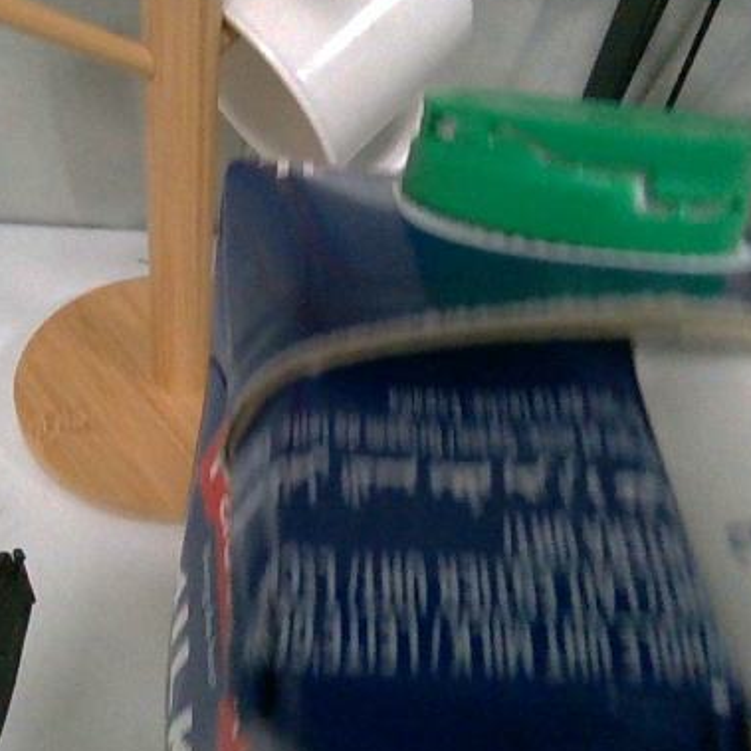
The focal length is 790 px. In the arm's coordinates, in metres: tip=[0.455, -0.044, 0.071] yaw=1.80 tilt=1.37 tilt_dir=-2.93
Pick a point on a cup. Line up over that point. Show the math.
Cup: at (347, 4)
Where the gripper would land: (334, 560)
Gap right in the image ≈ 0.011 m
Gap up in the image ≈ 0.166 m
Image right, in the arm's axes = (cos(yaw), sin(yaw)) = (cos(1.80), sin(1.80)) = (-0.227, 0.974)
Image up, in the arm's axes = (-sin(yaw), cos(yaw)) = (-0.974, -0.227)
Move = gap right × image right + gap up × image up = 0.011 × (-0.227, 0.974) + 0.166 × (-0.974, -0.227) = (-0.164, -0.027) m
Target = tip + move = (0.455, -0.044) + (-0.164, -0.027) = (0.291, -0.071) m
Distance to move = √((-0.164)² + (-0.027)²) = 0.166 m
Lined up to begin with (within 0.02 m)? 0.166 ≥ 0.02, so no
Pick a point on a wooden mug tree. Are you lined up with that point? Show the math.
Wooden mug tree: at (109, 381)
Where the gripper would land: (334, 560)
Gap right in the image ≈ -0.054 m
Gap up in the image ≈ 0.169 m
Image right, in the arm's axes = (cos(yaw), sin(yaw)) = (cos(1.80), sin(1.80)) = (-0.227, 0.974)
Image up, in the arm's axes = (-sin(yaw), cos(yaw)) = (-0.974, -0.227)
Move = gap right × image right + gap up × image up = -0.054 × (-0.227, 0.974) + 0.169 × (-0.974, -0.227) = (-0.152, -0.091) m
Target = tip + move = (0.455, -0.044) + (-0.152, -0.091) = (0.303, -0.135) m
Distance to move = √((-0.152)² + (-0.091)²) = 0.177 m
Lined up (within 0.02 m)? 0.177 ≥ 0.02, so no
